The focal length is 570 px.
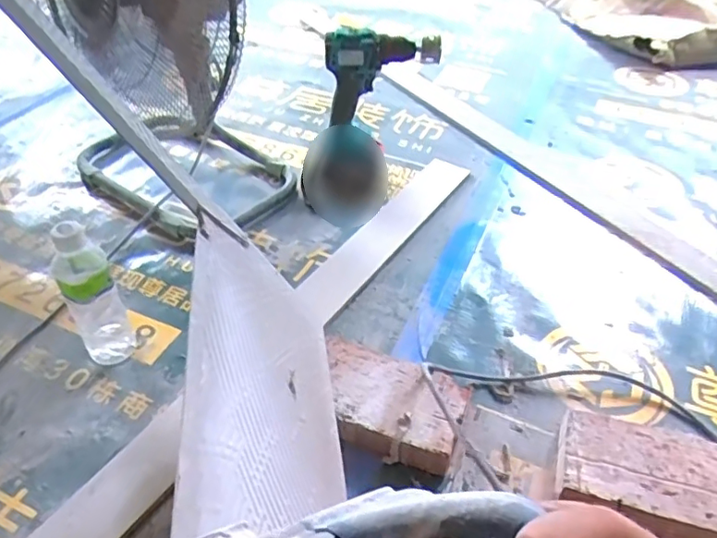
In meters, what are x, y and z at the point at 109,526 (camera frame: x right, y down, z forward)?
(-0.250, 0.258, 0.573)

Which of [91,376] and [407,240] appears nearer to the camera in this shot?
[91,376]

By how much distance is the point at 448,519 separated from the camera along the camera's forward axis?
0.833 feet

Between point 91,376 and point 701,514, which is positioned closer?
point 701,514

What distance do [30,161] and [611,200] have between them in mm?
1089

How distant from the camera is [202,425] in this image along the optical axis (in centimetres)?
40.0

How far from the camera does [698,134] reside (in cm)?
126.8

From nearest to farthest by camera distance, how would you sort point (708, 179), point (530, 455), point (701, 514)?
point (701, 514)
point (530, 455)
point (708, 179)

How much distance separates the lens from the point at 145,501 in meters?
0.589

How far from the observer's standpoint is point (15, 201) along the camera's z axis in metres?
0.971

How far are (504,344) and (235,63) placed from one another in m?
0.511

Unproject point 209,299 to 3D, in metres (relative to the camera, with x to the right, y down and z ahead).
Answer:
(-0.126, 0.025, 0.483)

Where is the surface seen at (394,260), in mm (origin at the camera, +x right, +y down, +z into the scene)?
(57, -14, 897)

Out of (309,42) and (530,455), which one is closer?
(530,455)

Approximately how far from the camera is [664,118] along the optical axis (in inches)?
51.48

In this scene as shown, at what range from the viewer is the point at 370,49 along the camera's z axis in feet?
2.779

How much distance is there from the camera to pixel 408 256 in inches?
35.58

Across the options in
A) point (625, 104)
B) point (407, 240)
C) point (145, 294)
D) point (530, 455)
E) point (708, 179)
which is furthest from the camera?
point (625, 104)

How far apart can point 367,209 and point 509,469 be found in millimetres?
526

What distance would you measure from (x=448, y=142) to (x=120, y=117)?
0.774m

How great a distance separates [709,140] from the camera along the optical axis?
1260 millimetres

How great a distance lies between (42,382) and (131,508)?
0.735ft

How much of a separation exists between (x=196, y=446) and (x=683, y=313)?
29.39 inches
